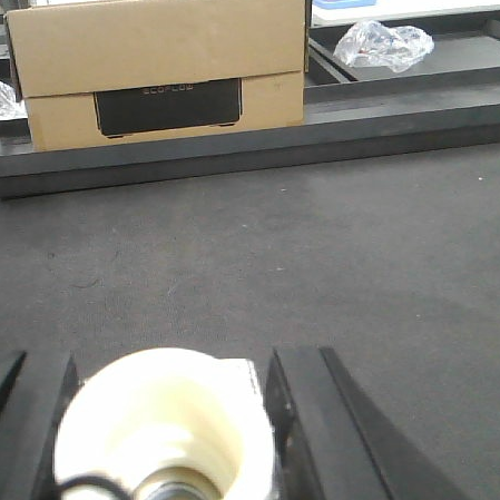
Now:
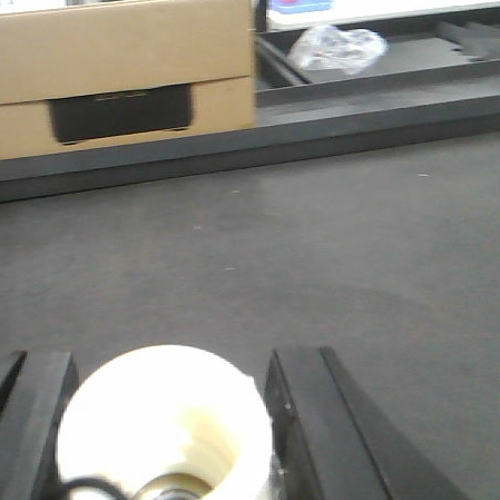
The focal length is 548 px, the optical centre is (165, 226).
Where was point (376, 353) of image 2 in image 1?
[436, 362]
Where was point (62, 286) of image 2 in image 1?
[109, 280]
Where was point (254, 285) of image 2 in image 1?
[305, 287]
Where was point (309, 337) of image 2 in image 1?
[364, 343]
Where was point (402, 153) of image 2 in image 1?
[457, 154]
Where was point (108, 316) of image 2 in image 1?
[156, 313]
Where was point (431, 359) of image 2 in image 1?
[494, 370]
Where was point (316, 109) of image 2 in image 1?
[366, 107]
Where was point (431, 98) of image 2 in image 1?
[487, 99]
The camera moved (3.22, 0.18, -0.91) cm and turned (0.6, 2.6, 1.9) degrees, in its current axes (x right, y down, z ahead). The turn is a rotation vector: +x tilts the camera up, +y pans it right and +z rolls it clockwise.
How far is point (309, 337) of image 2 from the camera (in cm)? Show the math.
Match in image 1: (364, 343)
Lens distortion: small
With the camera's turn undone = (364, 343) rotated by (-0.6, -2.6, -1.9) degrees = (340, 341)
Disparity in x = 340 − 309 = 31 px
Pixels from centre = 340 − 165 = 175 px
Depth = (focal length × move right − pixels from centre × move ahead) / disparity = (548 × 3.22 − 175 × (-0.91)) / 31 = (1764.56 − (-159.25)) / 31 = 1923.81 / 31 = 62.1 cm
